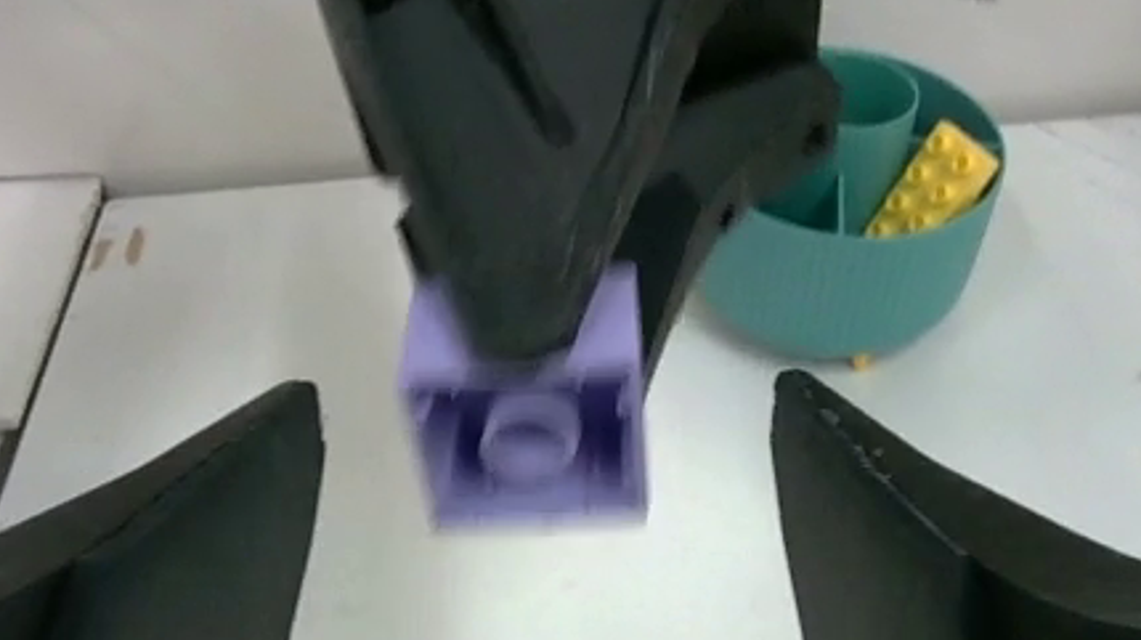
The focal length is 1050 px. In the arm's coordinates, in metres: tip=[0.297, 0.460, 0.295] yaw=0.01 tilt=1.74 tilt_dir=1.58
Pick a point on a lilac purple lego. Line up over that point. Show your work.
Lilac purple lego: at (529, 444)
Spot straight below the gripper: (547, 403)
Offset right in the picture ≈ -0.002 m
Offset up in the picture ≈ -0.005 m
Picture right, in the arm's axes = (cos(yaw), sin(yaw)) = (cos(0.01), sin(0.01)) = (1.000, 0.010)
Picture up, in the arm's axes = (-sin(yaw), cos(yaw)) = (-0.010, 1.000)
Move = offset right × picture right + offset up × picture up = -0.002 × (1.000, 0.010) + (-0.005) × (-0.010, 1.000) = (-0.002, -0.005) m
Goal = tip + move = (0.297, 0.460) + (-0.002, -0.005) = (0.295, 0.455) m
Length of the move = √((-0.002)² + (-0.005)²) = 0.005 m
Lined up already (within 0.02 m)? 0.005 < 0.02, so yes
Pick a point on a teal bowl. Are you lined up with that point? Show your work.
Teal bowl: at (823, 293)
Spot straight below the gripper: (547, 403)
Offset right in the picture ≈ 0.112 m
Offset up in the picture ≈ 0.242 m
Picture right, in the arm's axes = (cos(yaw), sin(yaw)) = (cos(0.01), sin(0.01)) = (1.000, 0.010)
Picture up, in the arm's axes = (-sin(yaw), cos(yaw)) = (-0.010, 1.000)
Move = offset right × picture right + offset up × picture up = 0.112 × (1.000, 0.010) + 0.242 × (-0.010, 1.000) = (0.110, 0.243) m
Goal = tip + move = (0.297, 0.460) + (0.110, 0.243) = (0.407, 0.703) m
Length of the move = √(0.110² + 0.243²) = 0.267 m
Lined up (within 0.02 m)? 0.267 ≥ 0.02, so no
